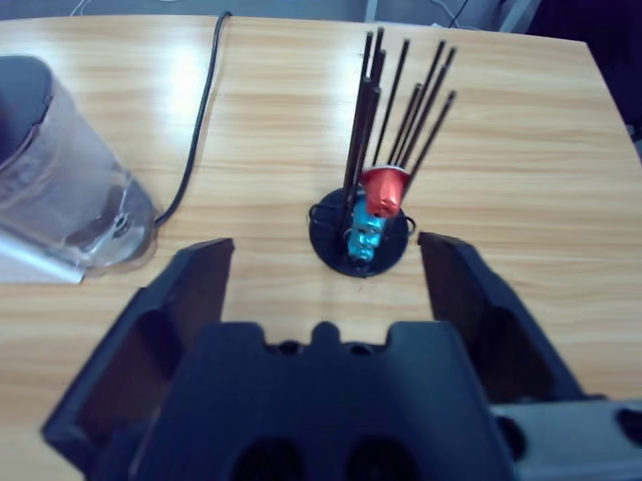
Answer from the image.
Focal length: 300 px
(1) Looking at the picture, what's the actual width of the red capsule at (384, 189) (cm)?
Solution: 2.7 cm
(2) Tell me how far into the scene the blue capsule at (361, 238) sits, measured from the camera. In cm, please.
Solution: 25.8 cm
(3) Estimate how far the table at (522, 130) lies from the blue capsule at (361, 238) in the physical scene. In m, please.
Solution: 0.312 m
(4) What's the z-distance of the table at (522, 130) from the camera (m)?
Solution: 0.399 m
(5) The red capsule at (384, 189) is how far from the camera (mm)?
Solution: 195 mm
